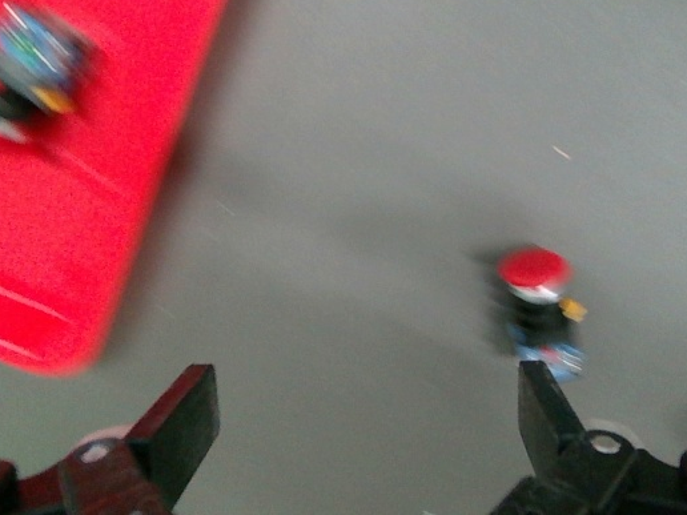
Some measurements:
Euclidean distance to the red button at 539,301 from fingertips ... 168 mm.
